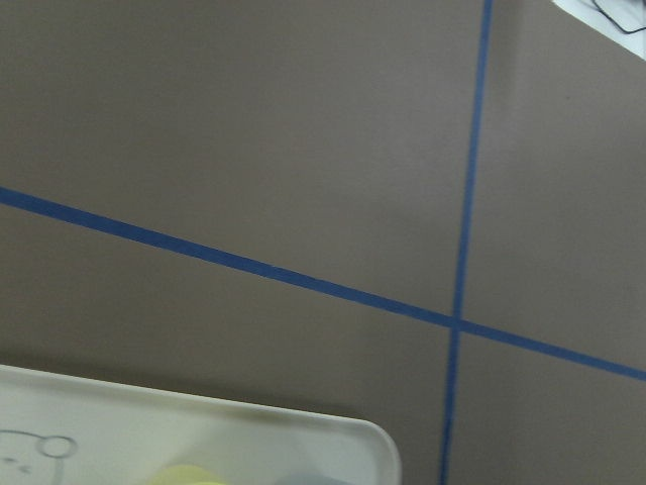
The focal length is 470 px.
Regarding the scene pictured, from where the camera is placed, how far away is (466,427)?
38.8 centimetres

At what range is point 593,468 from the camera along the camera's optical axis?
1.414 feet

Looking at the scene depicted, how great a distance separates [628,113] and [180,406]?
582mm

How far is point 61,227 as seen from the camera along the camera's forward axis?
0.300 metres

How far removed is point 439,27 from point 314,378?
353 mm

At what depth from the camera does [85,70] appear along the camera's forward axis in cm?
32.3

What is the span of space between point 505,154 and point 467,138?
0.150 ft

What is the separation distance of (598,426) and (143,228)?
0.442 metres

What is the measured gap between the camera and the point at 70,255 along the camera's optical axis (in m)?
0.299

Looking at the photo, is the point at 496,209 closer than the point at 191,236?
No

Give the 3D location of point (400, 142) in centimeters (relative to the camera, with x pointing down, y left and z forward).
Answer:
(-9.1, -6.8, 41.7)

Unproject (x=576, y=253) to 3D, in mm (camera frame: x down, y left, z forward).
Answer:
(8, -258, 477)

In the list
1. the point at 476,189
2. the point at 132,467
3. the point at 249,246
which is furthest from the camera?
the point at 476,189

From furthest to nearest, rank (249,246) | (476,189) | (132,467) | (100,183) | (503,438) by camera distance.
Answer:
(476,189) → (503,438) → (249,246) → (100,183) → (132,467)

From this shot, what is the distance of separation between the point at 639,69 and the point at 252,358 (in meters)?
0.591

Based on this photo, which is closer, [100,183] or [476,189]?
[100,183]

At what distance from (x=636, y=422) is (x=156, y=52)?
551 millimetres

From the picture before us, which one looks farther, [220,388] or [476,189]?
[476,189]

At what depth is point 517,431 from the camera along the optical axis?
1.333 feet

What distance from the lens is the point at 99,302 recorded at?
30.0 centimetres

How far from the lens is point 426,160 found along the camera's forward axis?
1.391ft

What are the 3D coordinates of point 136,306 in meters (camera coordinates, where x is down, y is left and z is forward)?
(0.040, 0.123, 0.308)

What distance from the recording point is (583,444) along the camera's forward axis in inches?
17.02
